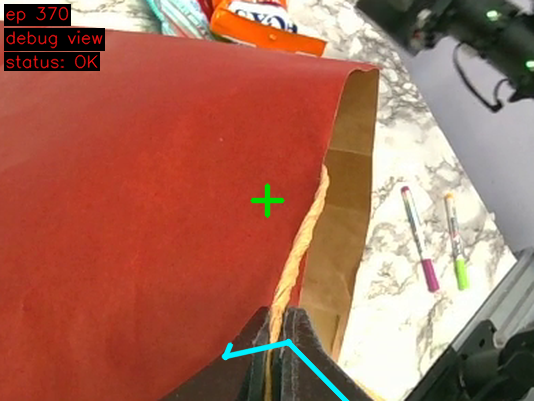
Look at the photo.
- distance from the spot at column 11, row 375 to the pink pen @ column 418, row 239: 56.7 centimeters
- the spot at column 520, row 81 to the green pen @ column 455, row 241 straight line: 28.1 centimeters
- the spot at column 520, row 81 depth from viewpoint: 49.1 centimeters
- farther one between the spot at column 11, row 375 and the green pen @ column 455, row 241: The green pen @ column 455, row 241
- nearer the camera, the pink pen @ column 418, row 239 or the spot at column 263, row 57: The spot at column 263, row 57
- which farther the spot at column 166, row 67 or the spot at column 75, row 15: The spot at column 75, row 15
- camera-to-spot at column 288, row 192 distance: 18.9 centimeters
